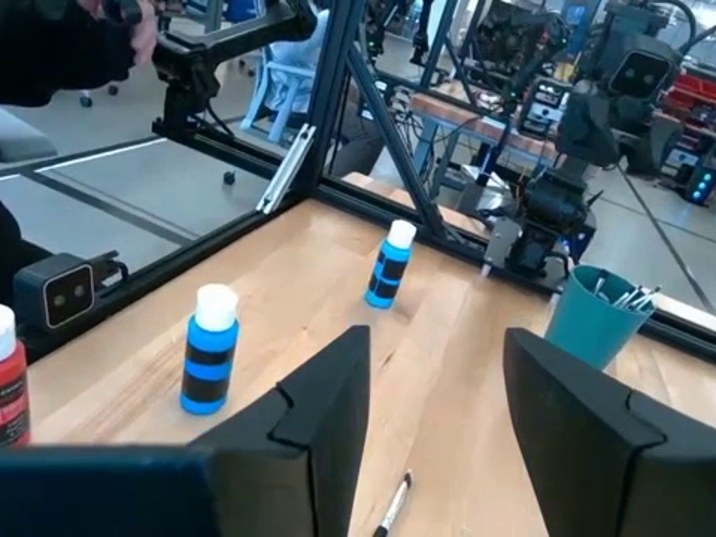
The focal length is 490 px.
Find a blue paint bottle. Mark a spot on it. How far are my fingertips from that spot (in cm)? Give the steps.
Where the fingertips would meet: at (444, 347), depth ≈ 10.9 cm
Blue paint bottle: at (212, 325), depth ≈ 32.5 cm
Forward = object depth - fingertip depth = 32.5 - 10.9 = 21.6 cm
Right of the fingertips ≈ -13.5 cm
Down from the fingertips ≈ 2.2 cm
Total distance = √(forward² + right² + down²) = √(21.6² + (-13.5)² + 2.2²) = 25.6 cm
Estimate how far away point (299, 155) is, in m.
0.703
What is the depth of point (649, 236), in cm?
418.9
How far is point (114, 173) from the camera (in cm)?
240.3
